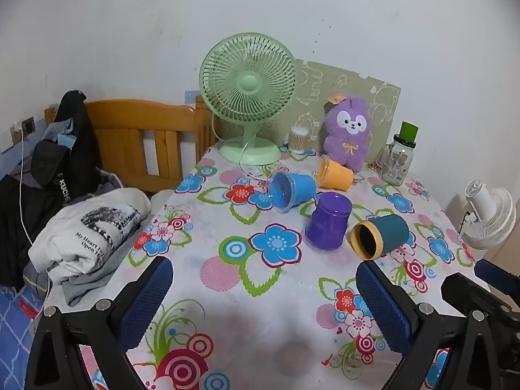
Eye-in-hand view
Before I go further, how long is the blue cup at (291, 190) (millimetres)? 96
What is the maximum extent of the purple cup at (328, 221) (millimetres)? 93
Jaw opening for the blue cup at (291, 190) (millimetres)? 68
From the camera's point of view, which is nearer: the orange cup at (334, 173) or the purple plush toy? orange cup
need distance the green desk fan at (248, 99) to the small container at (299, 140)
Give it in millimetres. 253
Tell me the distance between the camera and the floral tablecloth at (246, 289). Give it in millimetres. 272
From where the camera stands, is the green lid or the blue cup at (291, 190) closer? blue cup
